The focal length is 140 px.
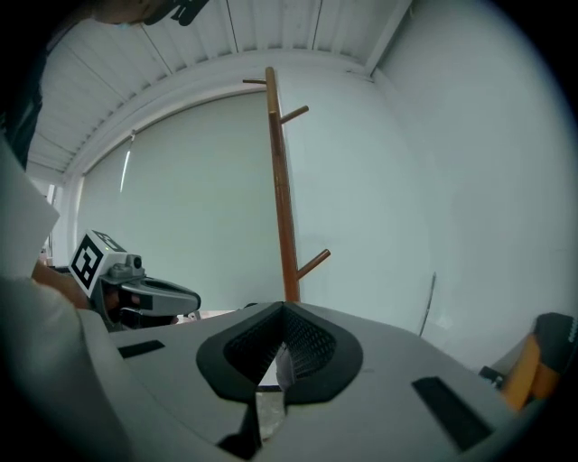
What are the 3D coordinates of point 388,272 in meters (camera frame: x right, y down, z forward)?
(0.567, 0.231, 0.661)

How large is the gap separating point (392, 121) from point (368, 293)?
119.4 cm

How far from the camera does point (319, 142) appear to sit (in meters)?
0.673

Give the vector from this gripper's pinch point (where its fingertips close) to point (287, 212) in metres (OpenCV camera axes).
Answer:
(0.004, -0.094, 0.180)

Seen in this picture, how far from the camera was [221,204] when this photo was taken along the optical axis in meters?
0.865

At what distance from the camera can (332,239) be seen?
66.3 centimetres

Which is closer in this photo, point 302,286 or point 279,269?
point 302,286

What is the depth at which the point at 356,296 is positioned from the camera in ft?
2.153

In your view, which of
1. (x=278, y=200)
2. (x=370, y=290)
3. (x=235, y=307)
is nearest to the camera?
(x=278, y=200)

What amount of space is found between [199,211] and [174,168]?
1.572 ft

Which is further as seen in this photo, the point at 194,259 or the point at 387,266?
the point at 194,259

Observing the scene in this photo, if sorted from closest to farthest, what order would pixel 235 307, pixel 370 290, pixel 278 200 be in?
pixel 278 200
pixel 370 290
pixel 235 307

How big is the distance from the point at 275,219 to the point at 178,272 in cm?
84.9

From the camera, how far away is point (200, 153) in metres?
0.864

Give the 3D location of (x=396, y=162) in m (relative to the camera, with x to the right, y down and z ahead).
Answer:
(0.674, -0.435, 0.678)

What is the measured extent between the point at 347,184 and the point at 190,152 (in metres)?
1.188

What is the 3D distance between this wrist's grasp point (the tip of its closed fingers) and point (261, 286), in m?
0.840

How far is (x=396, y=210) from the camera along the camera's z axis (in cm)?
67.0

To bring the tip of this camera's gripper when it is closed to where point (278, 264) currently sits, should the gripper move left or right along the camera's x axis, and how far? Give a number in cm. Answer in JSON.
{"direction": "left", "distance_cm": 6.3}

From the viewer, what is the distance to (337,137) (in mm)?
675

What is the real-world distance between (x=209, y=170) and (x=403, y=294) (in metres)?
1.559

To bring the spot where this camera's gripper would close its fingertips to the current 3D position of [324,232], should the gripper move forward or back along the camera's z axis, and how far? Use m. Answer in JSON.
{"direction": "forward", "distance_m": 0.558}

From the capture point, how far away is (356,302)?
655mm

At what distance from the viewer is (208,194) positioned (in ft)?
2.833

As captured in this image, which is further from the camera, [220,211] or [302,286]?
[220,211]

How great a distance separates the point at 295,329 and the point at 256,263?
83.4cm

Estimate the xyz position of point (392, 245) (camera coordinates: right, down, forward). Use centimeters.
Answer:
(58.5, 8.1, 66.5)
